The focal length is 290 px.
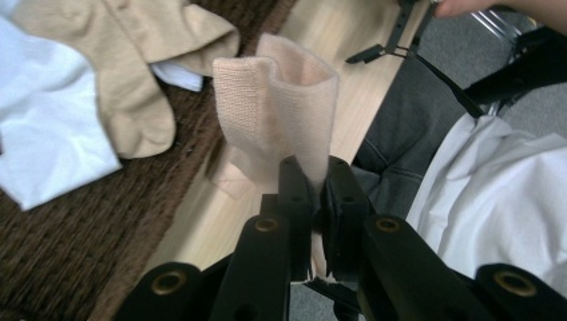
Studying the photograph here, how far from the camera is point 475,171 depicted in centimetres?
42.2

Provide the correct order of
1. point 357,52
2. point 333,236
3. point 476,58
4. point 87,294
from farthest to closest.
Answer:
point 476,58, point 357,52, point 87,294, point 333,236

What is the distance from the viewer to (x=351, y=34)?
0.339 meters

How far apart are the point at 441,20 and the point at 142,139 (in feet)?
4.585

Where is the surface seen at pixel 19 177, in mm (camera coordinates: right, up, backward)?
(-215, -13, -235)

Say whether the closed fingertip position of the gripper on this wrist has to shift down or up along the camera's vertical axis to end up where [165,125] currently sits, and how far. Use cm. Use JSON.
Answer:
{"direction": "up", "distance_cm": 4.1}

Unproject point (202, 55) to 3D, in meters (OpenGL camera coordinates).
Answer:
(-0.075, 0.097, -0.266)

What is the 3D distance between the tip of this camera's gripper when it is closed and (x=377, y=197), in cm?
37.8

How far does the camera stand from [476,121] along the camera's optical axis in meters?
0.488

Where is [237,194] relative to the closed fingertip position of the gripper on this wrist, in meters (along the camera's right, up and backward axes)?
(-0.058, -0.028, -0.190)

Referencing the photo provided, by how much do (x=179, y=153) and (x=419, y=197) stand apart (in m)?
0.352

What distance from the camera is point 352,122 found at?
13.48 inches

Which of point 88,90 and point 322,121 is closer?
point 322,121

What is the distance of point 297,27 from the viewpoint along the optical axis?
0.319 m

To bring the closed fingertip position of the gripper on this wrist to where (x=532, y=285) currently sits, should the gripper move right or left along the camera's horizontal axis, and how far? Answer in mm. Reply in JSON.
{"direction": "right", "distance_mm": 37}

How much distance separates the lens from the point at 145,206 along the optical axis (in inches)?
10.78

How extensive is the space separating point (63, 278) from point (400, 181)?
1.426 feet

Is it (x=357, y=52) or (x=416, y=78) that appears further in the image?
(x=416, y=78)

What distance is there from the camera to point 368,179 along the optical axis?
0.486 metres

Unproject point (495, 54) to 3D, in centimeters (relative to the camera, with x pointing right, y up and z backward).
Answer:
(98.0, 49.3, -133.1)

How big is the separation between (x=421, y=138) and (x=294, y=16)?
28.2cm

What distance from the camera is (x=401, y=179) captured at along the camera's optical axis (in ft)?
1.496

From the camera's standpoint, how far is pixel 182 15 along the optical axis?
24.7 cm

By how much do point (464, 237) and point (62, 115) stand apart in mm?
483

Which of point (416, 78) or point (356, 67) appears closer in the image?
point (356, 67)

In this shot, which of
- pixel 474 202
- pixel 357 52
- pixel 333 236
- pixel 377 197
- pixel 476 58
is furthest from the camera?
pixel 476 58

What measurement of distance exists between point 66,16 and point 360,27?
11.40 inches
